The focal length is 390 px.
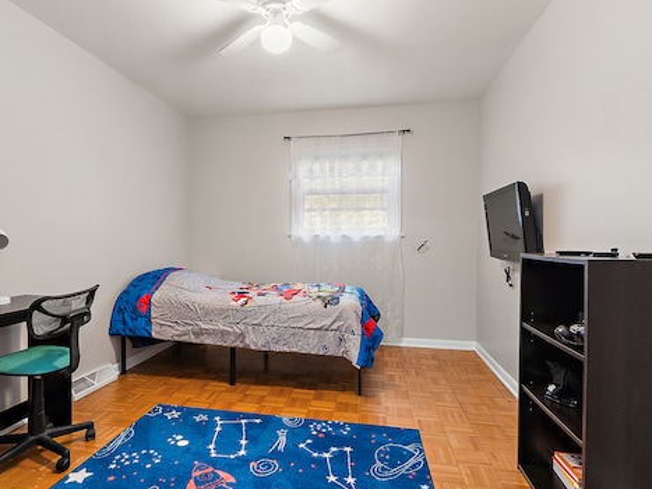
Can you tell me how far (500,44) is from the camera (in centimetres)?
311

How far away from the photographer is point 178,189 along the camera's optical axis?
450 centimetres

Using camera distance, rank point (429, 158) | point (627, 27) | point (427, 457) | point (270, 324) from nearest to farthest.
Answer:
point (627, 27), point (427, 457), point (270, 324), point (429, 158)

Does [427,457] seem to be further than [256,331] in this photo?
No

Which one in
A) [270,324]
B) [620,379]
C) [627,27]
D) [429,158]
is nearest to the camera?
[620,379]

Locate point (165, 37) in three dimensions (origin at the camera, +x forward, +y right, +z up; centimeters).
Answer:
(277, -121, 156)

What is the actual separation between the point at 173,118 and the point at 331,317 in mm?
3032

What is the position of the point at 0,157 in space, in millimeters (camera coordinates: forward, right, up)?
(2244, -2046, 548)

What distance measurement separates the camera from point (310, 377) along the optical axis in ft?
11.6

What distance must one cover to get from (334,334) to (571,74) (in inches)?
90.8

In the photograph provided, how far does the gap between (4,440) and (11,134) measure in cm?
185

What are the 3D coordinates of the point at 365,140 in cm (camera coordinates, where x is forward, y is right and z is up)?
(449, 43, 120)

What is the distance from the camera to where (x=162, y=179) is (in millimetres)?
4156

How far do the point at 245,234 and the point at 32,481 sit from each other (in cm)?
321

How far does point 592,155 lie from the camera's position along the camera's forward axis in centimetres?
213

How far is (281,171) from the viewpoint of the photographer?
467 cm

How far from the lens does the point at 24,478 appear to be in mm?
1908

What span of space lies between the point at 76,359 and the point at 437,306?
11.7 ft

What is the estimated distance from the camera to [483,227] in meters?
4.23

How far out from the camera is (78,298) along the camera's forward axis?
2.23 m

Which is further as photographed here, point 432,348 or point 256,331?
point 432,348

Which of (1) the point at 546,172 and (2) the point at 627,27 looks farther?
(1) the point at 546,172

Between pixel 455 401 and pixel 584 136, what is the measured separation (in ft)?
6.66
